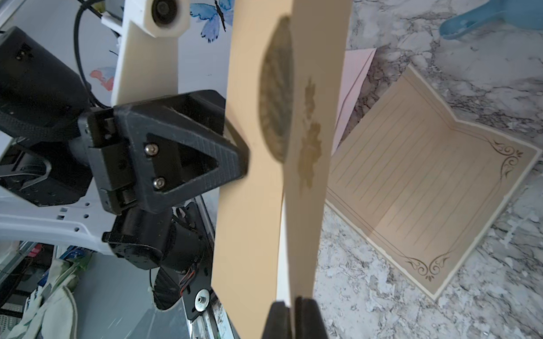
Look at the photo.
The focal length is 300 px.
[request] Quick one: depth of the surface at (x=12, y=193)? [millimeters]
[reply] ~288 mm
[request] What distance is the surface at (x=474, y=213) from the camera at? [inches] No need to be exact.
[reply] ~12 in
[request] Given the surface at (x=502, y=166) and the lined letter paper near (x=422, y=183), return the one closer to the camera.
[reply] the surface at (x=502, y=166)
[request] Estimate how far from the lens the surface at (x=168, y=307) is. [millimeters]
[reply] ~504 mm
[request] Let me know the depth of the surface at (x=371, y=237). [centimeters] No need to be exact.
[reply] ~36 cm
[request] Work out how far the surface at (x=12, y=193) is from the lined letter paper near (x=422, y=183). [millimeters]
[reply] ~431 mm
